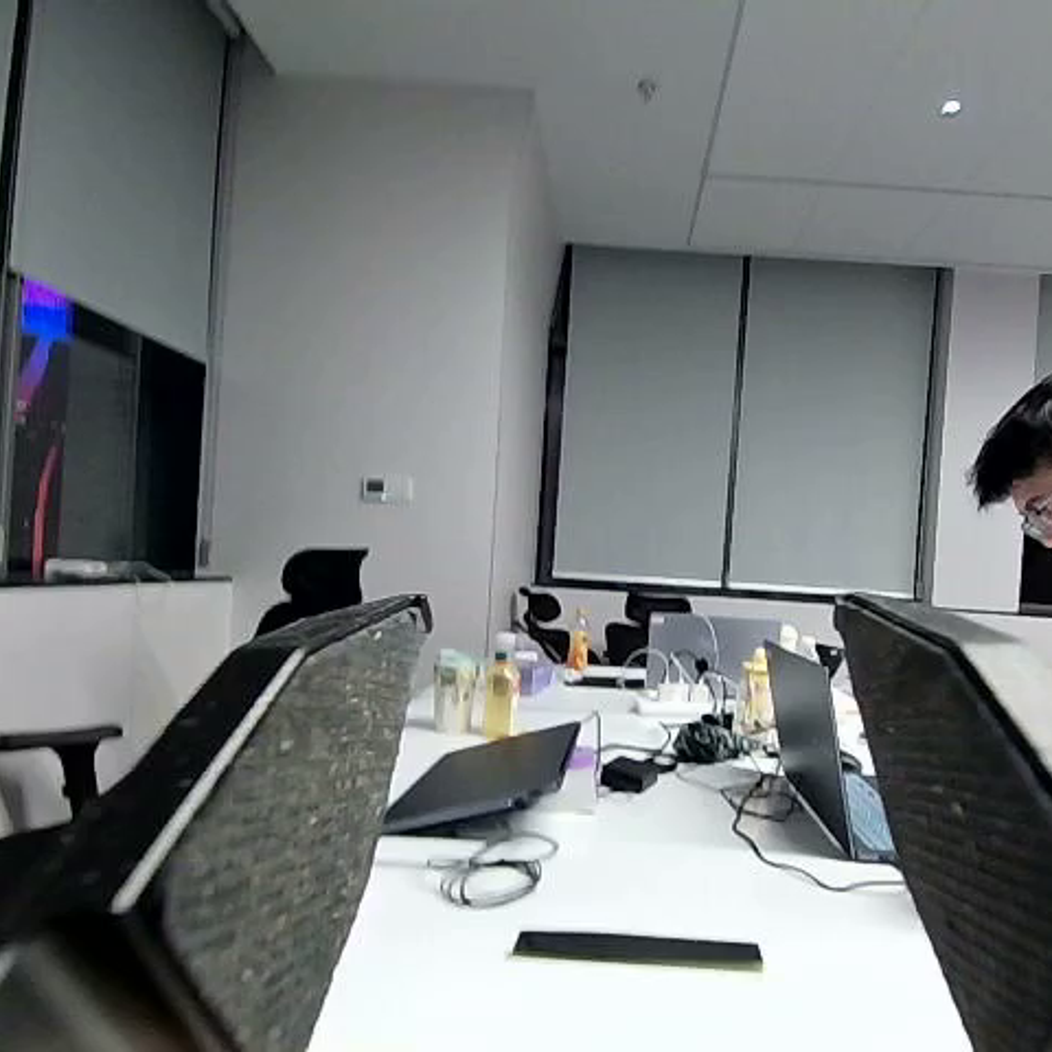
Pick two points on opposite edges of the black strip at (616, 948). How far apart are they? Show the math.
True size: about 21.6 cm
Edge pixels: (516, 943), (761, 956)
Size in the image = sqrt((761 - 516)^2 + (956 - 943)^2) = 245 px
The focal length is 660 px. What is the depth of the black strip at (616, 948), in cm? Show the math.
Depth = focal length * true size / size in the image = 660 * 21.6 / 245 = 58.2 cm
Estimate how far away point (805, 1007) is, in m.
0.522
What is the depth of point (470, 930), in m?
0.599
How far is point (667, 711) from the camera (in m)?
1.378
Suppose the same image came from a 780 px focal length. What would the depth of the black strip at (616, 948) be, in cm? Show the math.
Depth = focal length * true size / size in the image = 780 * 21.6 / 245 = 68.8 cm
